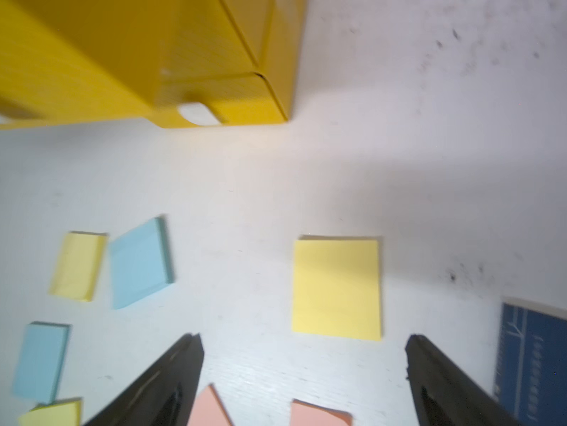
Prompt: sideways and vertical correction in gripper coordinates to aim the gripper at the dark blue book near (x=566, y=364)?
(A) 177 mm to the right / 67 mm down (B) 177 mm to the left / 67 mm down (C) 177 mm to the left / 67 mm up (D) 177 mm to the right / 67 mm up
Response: A

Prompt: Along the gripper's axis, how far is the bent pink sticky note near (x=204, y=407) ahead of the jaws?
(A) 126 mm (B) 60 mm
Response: B

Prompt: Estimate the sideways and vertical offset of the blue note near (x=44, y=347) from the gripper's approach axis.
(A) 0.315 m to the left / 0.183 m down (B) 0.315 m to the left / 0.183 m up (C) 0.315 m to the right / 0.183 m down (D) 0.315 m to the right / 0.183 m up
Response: A

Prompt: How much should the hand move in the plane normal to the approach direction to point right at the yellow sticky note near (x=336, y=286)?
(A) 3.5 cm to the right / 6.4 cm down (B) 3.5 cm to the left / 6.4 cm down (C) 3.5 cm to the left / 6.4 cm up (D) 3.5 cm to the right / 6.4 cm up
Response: A

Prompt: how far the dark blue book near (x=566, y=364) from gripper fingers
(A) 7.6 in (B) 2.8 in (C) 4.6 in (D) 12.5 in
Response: A

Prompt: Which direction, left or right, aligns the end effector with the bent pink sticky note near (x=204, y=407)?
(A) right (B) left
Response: B

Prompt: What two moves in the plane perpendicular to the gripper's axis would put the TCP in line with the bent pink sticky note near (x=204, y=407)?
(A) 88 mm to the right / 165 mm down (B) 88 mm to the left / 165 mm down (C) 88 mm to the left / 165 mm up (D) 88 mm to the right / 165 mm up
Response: B

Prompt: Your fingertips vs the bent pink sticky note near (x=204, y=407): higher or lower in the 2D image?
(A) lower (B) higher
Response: B

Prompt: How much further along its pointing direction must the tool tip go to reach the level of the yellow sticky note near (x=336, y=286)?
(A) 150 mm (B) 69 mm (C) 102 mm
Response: C

